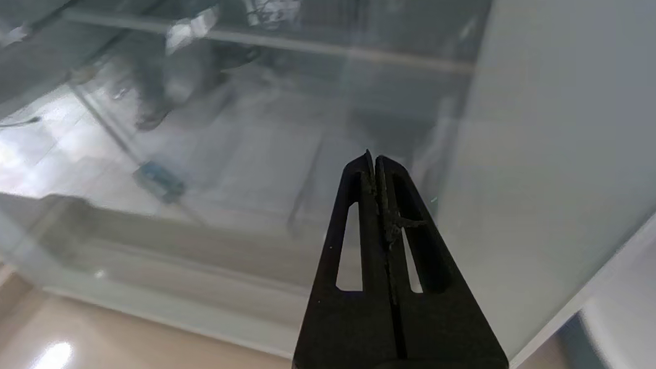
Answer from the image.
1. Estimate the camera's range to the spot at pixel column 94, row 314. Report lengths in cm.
Estimated at 36.3 centimeters.
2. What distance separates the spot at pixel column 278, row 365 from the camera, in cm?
Roughly 32.8 centimeters.
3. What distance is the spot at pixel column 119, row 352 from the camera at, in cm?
About 34.1 centimeters.
